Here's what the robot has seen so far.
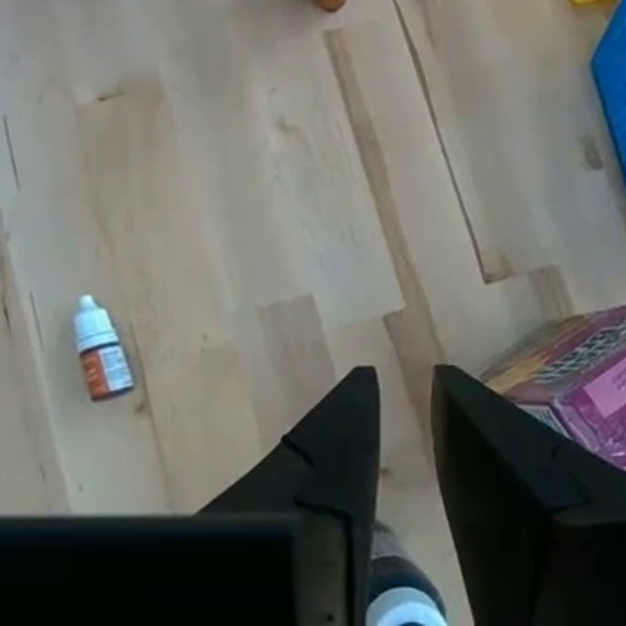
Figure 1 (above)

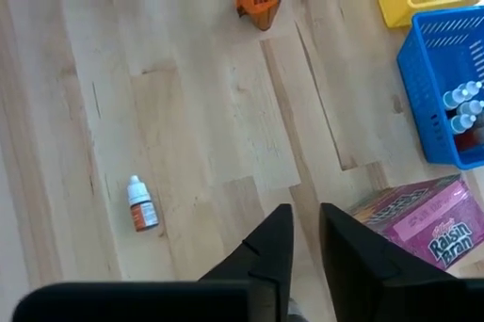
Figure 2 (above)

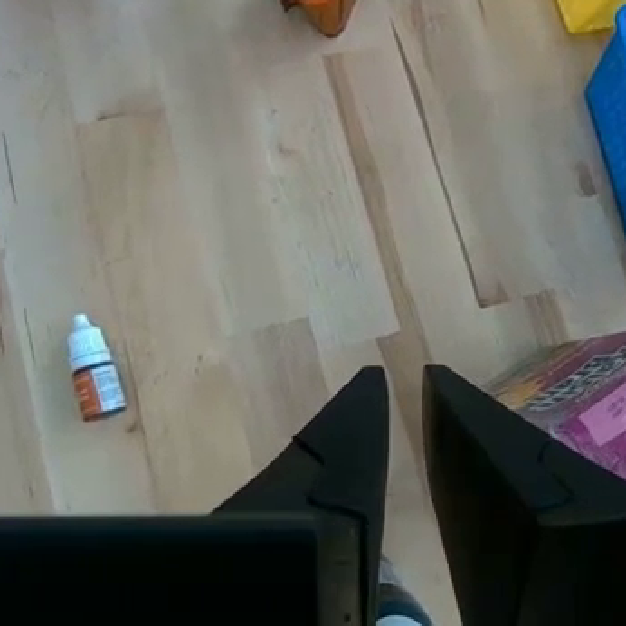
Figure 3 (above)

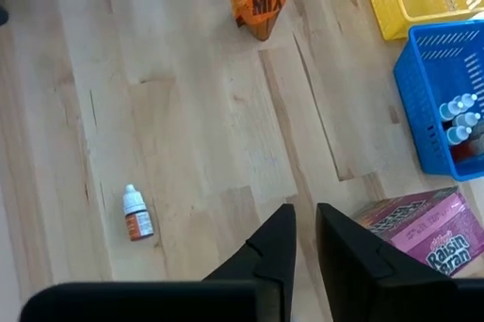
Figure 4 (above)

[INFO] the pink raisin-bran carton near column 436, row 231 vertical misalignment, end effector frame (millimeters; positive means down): 43
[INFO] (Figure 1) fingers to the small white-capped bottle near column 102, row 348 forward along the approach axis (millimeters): 141
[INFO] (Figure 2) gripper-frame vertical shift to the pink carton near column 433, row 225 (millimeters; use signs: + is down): 40
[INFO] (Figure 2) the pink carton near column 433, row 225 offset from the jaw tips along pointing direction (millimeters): 62
